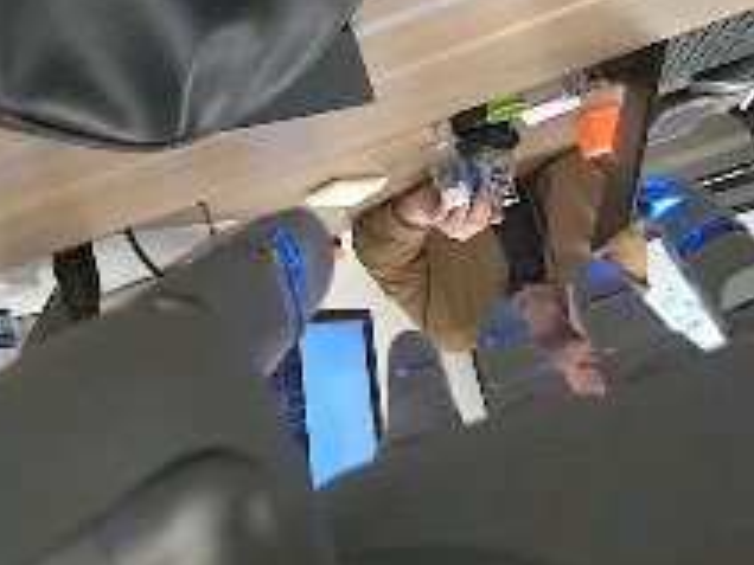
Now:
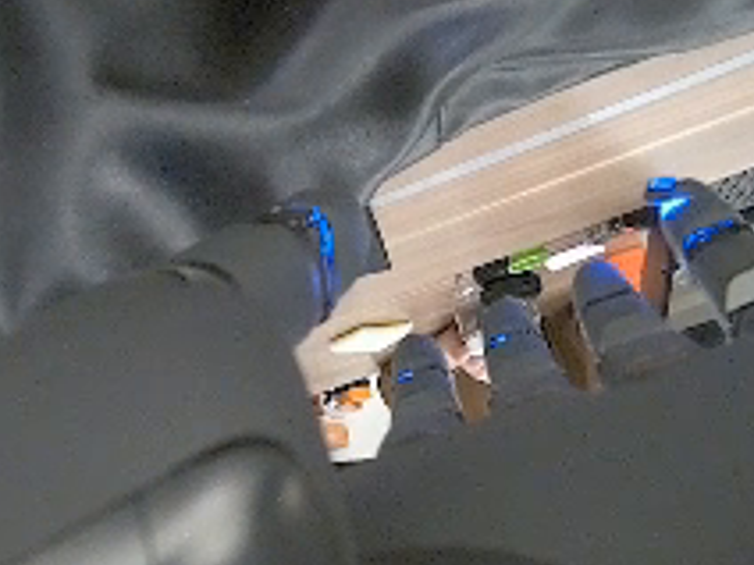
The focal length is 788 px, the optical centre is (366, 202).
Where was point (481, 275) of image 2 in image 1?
[459, 124]
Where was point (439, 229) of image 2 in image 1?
[421, 67]
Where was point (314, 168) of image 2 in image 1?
out of view
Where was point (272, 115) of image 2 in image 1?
out of view
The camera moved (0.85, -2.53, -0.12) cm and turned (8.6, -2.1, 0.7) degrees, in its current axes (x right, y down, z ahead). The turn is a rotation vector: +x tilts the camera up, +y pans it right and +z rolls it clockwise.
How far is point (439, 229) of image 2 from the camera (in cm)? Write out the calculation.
In image 1: (421, 67)
Lens distortion: small, but non-square pixels can throw off triangulation
Depth ≈ 62.6 cm
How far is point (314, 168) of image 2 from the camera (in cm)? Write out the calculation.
In image 1: out of view, so can't triangulate
Depth ≈ 25.5 cm
